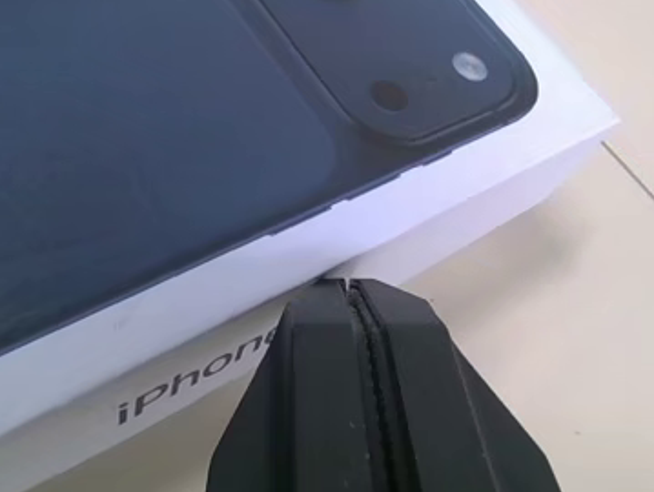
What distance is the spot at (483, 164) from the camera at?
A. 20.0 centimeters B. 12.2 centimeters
B.
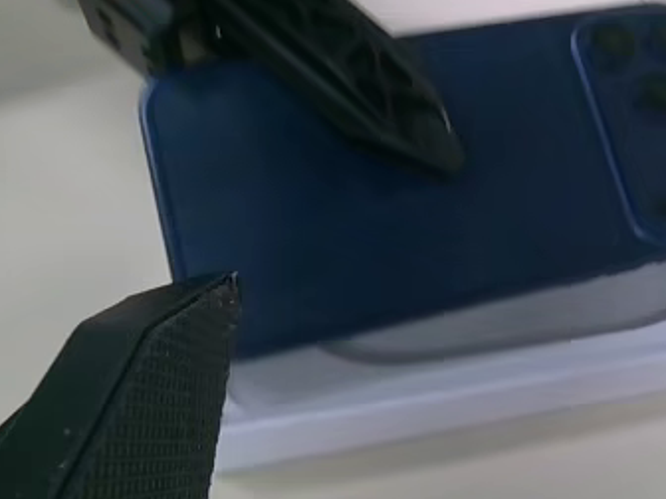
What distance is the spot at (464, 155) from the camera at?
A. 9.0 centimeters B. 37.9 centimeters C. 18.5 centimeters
C.
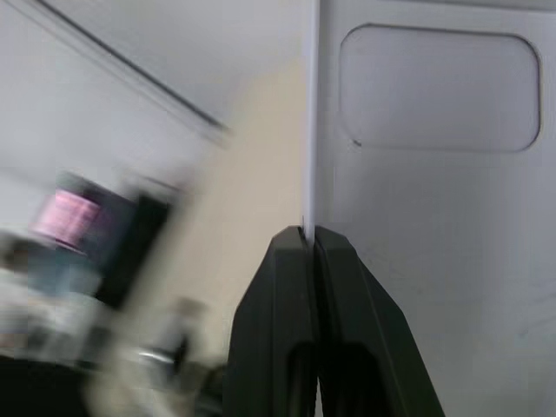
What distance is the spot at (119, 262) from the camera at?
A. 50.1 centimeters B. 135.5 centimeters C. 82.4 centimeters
C.
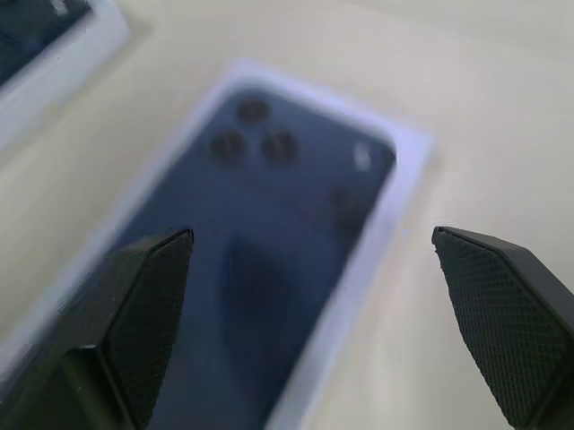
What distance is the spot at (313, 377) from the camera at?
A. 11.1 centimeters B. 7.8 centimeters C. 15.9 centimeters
A.
